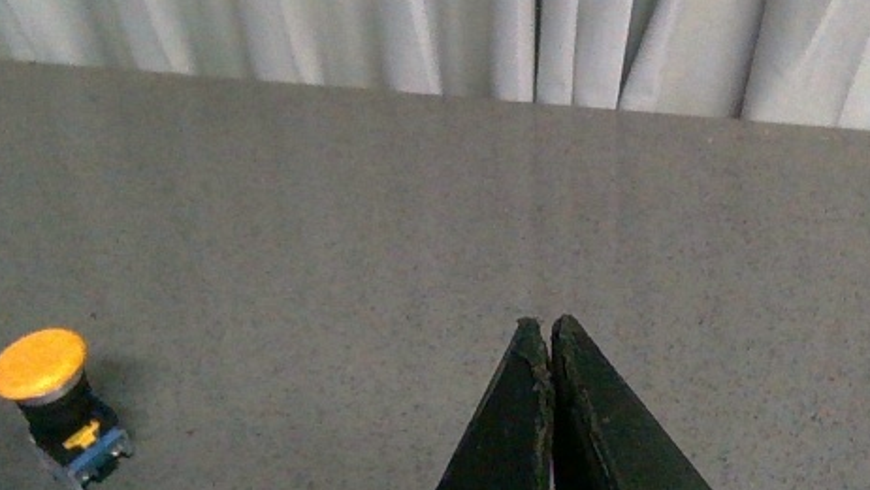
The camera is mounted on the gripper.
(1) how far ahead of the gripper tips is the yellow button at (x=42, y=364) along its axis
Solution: 0.155 meters
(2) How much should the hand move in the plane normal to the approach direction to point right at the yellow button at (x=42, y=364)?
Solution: left 0.197 meters, then down 0.159 meters
